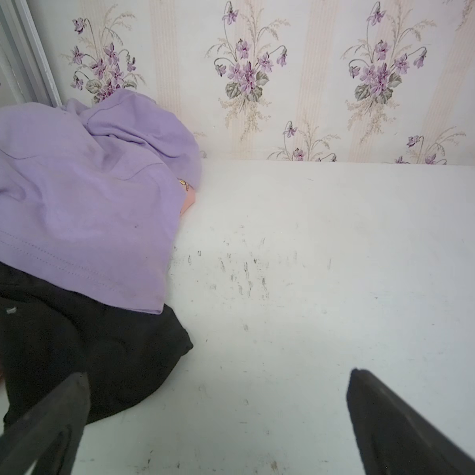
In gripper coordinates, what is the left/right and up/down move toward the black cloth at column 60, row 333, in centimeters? 11 left, 6 down
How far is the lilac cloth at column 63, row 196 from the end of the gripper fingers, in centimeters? 22
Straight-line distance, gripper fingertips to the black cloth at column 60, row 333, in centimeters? 15
